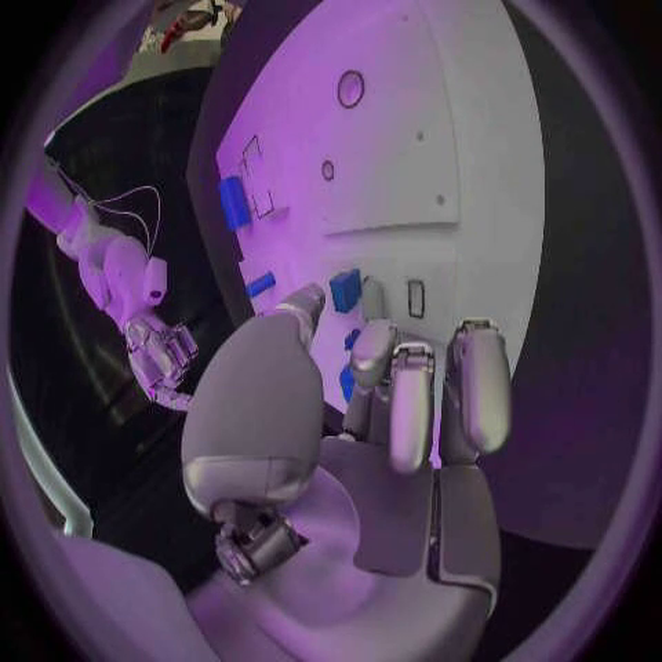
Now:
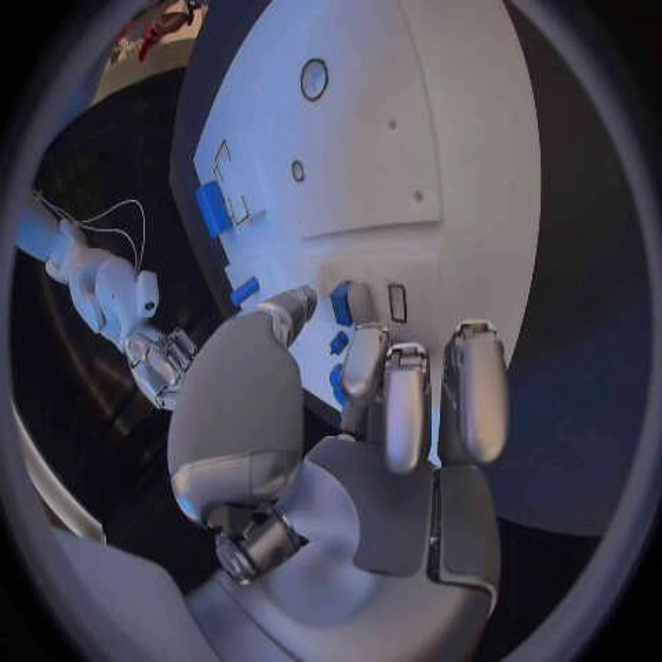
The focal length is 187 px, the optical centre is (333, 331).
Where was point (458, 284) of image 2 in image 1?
[472, 283]
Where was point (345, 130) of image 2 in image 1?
[376, 137]
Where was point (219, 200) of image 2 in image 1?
[241, 194]
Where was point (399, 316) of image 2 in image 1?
[416, 312]
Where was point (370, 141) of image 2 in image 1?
[399, 149]
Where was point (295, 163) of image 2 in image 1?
[326, 163]
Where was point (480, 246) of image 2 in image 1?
[492, 248]
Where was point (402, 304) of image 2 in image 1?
[420, 300]
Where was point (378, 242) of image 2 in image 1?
[400, 241]
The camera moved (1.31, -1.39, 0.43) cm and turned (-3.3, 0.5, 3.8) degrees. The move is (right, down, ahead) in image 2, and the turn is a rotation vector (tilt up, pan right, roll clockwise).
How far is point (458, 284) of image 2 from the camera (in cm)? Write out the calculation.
Same point in image 1: (472, 283)
Lens distortion: too large to triangulate
Estimated depth ≈ 9.0 cm
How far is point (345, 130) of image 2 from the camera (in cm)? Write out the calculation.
Same point in image 1: (376, 137)
Lens distortion: too large to triangulate
Estimated depth ≈ 8.1 cm
